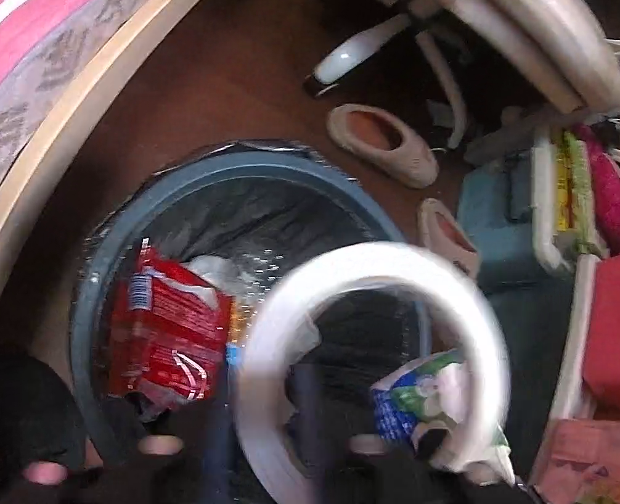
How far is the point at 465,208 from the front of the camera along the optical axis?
2.682ft

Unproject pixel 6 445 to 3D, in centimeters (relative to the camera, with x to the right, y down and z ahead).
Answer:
(-32.5, 20.8, 27.3)

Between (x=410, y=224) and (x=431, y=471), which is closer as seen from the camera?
(x=431, y=471)

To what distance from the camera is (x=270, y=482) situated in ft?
0.337

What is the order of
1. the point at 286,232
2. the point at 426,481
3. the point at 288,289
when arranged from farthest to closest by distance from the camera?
the point at 286,232, the point at 288,289, the point at 426,481

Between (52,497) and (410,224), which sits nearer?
(52,497)

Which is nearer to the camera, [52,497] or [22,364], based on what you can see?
[52,497]

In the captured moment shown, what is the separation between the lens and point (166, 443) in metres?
0.073

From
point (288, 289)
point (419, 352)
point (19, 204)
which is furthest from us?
point (419, 352)

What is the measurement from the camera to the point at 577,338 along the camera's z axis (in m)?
0.469

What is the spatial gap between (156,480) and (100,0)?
0.281m

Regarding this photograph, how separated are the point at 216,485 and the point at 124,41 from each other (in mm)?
336

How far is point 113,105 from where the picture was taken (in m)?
0.476

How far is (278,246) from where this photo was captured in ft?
1.197

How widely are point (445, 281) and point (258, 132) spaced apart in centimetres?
53.8

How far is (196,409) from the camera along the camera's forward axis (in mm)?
93

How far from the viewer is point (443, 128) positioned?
2.703 feet

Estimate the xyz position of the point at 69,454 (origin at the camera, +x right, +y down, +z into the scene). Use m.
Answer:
(-0.279, 0.238, 0.335)

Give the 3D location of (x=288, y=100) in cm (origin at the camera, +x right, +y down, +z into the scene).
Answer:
(-3.2, -27.2, 64.3)

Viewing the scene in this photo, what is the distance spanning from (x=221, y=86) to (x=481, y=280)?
2.075ft

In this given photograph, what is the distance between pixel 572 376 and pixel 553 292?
194 millimetres

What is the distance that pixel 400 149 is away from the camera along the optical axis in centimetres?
67.3

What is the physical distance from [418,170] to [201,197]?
22.25 inches
